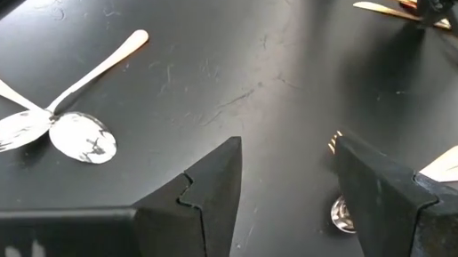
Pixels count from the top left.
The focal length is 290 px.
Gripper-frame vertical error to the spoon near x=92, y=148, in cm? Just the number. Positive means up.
-8.6

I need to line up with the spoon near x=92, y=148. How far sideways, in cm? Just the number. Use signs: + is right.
-17.9

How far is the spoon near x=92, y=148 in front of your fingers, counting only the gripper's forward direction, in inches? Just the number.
5.9

